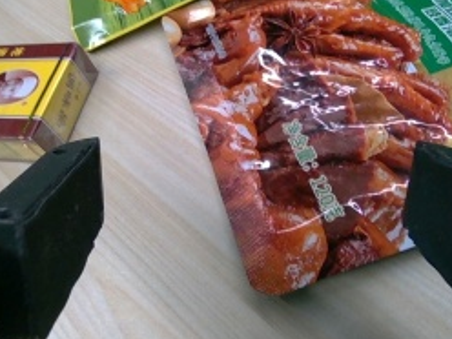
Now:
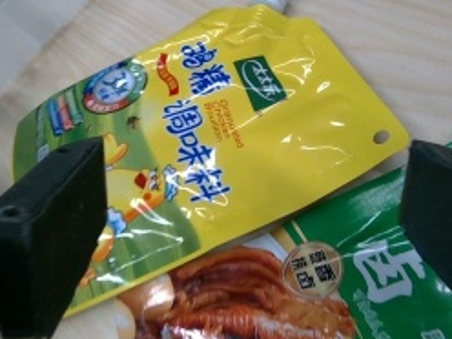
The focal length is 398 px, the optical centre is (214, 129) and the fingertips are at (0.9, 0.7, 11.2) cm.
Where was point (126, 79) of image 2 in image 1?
out of view
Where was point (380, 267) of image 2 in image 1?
out of view
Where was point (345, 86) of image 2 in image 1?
out of view
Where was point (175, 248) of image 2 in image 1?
out of view
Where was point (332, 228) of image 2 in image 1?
out of view
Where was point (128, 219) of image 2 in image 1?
out of view
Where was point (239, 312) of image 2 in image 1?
[275, 3]
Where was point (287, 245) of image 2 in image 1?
out of view
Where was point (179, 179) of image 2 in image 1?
out of view
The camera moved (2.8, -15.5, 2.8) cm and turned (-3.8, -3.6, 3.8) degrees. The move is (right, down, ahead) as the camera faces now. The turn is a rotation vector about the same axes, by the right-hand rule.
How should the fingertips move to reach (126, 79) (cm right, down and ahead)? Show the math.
Same point in image 1: out of view, so can't triangulate
Estimated depth ≈ 24.0 cm
Right of the camera = (x - centre x) × depth / focal length = (126 - 214) × 24.0 / 398 = -5.3 cm
Down from the camera = (y - centre y) × depth / focal length = (79 - 129) × 24.0 / 398 = -3.0 cm
From the fingertips = (right, down, depth) - fingertips = (-5.3, -3.0, 24.0) - (0.9, 0.7, 11.2) = (-6.2, -3.7, 12.8) cm
Is that point where the fingertips would close? no
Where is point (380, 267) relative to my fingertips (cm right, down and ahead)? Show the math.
Same point in image 1: out of view, so can't triangulate
Estimated depth ≈ 15.6 cm
Right of the camera = (x - centre x) × depth / focal length = (380 - 214) × 15.6 / 398 = 6.5 cm
Down from the camera = (y - centre y) × depth / focal length = (267 - 129) × 15.6 / 398 = 5.4 cm
From the fingertips = (right, down, depth) - fingertips = (6.5, 5.4, 15.6) - (0.9, 0.7, 11.2) = (5.6, 4.7, 4.4) cm
Is that point where the fingertips would close? no
